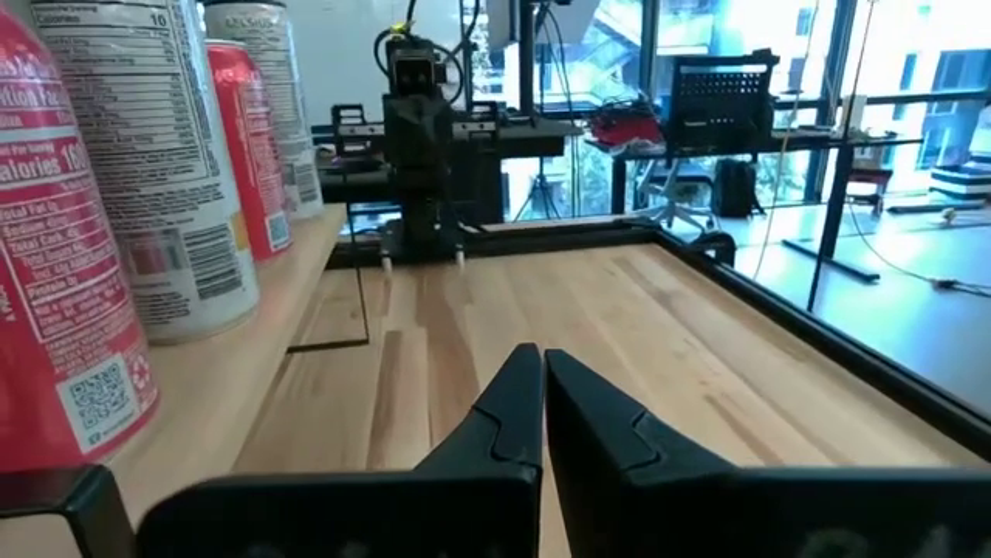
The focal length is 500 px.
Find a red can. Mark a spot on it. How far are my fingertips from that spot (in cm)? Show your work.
Where the fingertips would meet: pixel (553, 364), depth ≈ 10.9 cm
Red can: pixel (242, 98), depth ≈ 26.2 cm
Ahead = object depth - fingertip depth = 26.2 - 10.9 = 15.3 cm
Right of the fingertips ≈ -14.9 cm
Down from the fingertips ≈ -11.3 cm
Distance = sqrt(ahead^2 + right^2 + down^2) = sqrt(15.3^2 + (-14.9)^2 + (-11.3)^2) = 24.2 cm
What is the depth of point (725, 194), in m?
3.911
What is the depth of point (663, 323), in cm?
54.1
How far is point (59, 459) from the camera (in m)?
0.121
